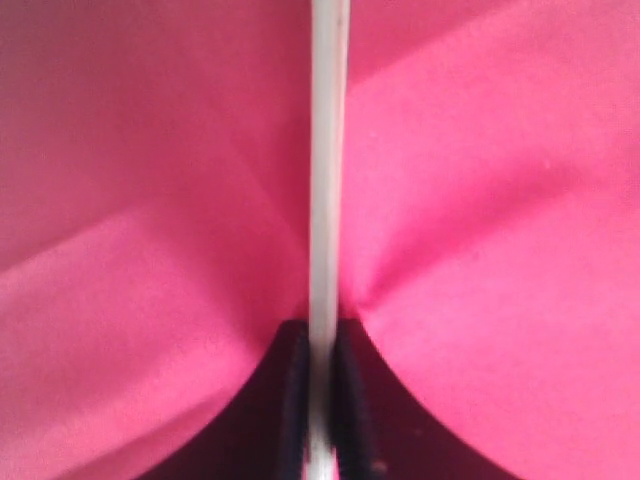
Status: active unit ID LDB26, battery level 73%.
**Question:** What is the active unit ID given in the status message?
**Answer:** The active unit ID is LDB26.

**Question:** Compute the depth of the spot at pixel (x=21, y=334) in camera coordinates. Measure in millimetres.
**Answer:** From the lens, the spot at pixel (x=21, y=334) is about 121 mm away.

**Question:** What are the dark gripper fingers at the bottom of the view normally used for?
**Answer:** They are normally used for grasping and holding objects.

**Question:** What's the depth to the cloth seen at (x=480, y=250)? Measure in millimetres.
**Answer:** From where the picture was taken, the cloth seen at (x=480, y=250) is about 118 mm away.

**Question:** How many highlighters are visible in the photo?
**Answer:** None are visible.

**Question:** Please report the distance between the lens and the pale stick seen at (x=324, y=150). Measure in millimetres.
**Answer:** The z-distance from the camera to the pale stick seen at (x=324, y=150) is 110 mm.

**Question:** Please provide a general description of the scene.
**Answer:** A thin, pale, stick-like object runs vertically through the view. Behind it lies bright pink fabric with soft folds and shadows. Dark gripper fingers are visible at the bottom of the photo.

